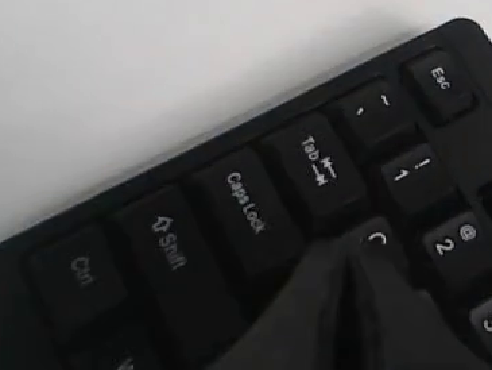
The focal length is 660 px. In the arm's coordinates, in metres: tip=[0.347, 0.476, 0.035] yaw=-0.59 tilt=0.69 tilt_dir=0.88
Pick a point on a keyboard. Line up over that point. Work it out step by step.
Keyboard: at (421, 154)
Going straight down, the gripper lands at: (324, 336)
Error right in the image ≈ 0.020 m
Error up in the image ≈ 0.041 m
Image right, in the arm's axes = (cos(yaw), sin(yaw)) = (cos(-0.59), sin(-0.59)) = (0.831, -0.556)
Image up, in the arm's axes = (-sin(yaw), cos(yaw)) = (0.556, 0.831)
Move = error right × image right + error up × image up = 0.020 × (0.831, -0.556) + 0.041 × (0.556, 0.831) = (0.039, 0.023) m
Target = tip + move = (0.347, 0.476) + (0.039, 0.023) = (0.386, 0.499) m
Length of the move = √(0.039² + 0.023²) = 0.045 m
Already lined up (within 0.02 m)? 0.045 ≥ 0.02, so no
